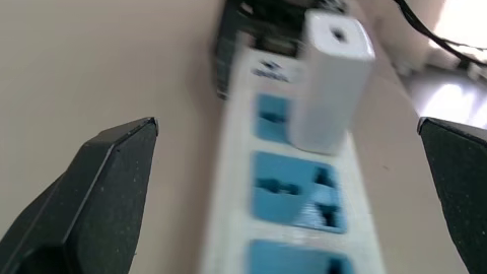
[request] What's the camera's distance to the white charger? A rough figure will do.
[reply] In this image, the depth of the white charger is roughly 140 millimeters.
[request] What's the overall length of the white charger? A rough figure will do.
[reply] The span of the white charger along its longest direction is 55 millimeters.
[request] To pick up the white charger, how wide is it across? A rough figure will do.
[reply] The physical width of the white charger comes out to 23 millimeters.
